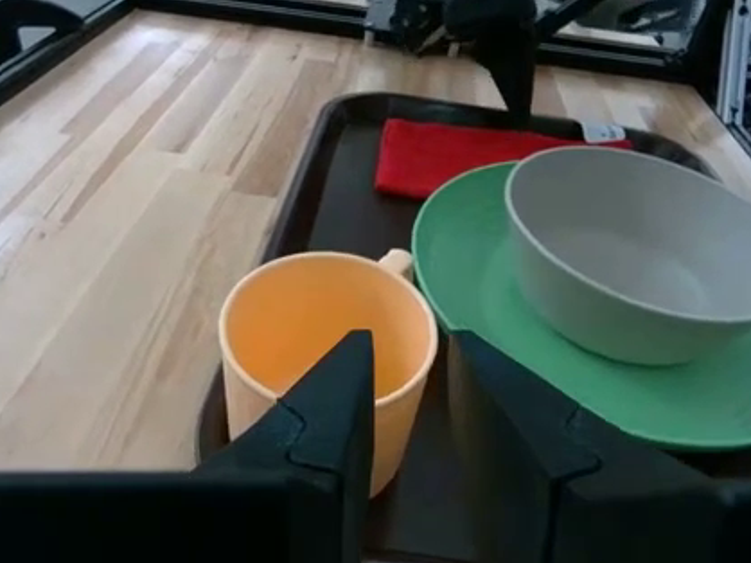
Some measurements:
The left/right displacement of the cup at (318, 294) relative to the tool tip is 32 millimeters left.
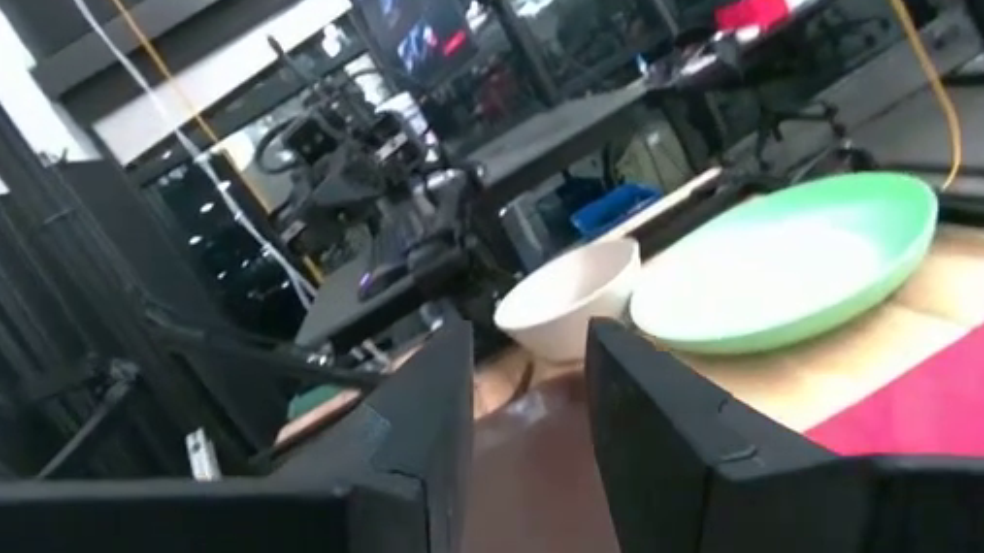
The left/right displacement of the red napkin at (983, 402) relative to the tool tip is 256 millimeters right.
